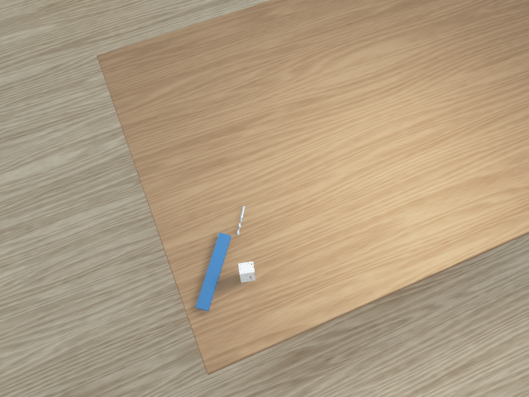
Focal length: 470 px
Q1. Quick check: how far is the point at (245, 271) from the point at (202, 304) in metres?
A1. 0.12

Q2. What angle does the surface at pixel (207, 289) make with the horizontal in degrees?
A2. 0

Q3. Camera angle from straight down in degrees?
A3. 24

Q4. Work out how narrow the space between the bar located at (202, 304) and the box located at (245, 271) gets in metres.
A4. 0.04

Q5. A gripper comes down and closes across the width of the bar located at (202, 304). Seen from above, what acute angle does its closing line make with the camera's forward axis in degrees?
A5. 75

